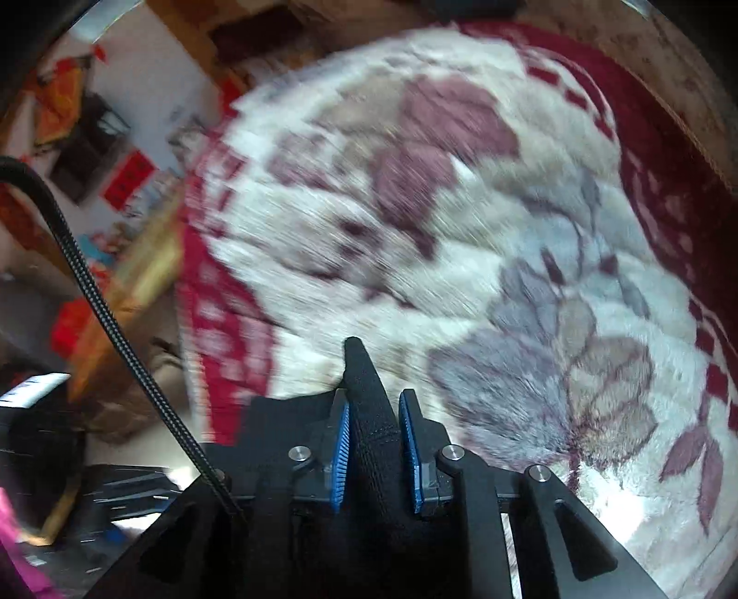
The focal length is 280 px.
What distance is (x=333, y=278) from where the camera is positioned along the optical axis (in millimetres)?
187

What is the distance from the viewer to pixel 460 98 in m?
0.145

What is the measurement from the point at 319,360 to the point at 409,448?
10.9 centimetres

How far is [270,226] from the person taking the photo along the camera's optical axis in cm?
18.1

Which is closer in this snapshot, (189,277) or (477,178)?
(477,178)

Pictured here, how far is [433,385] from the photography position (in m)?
0.142

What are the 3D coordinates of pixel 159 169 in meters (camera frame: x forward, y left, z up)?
(1.148, 1.260, 0.939)

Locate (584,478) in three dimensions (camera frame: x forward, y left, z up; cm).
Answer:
(8.7, -9.5, -6.8)

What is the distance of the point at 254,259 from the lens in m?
0.187

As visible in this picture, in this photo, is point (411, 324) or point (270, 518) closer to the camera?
point (270, 518)

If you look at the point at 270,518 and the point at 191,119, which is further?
the point at 191,119

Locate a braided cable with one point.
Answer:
(92,286)

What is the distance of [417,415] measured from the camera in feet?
0.320

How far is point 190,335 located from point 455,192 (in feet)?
0.775

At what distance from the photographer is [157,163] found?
43.83 inches

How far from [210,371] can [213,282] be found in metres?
0.072

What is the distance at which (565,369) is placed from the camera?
0.398 ft

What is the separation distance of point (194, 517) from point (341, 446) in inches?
2.07
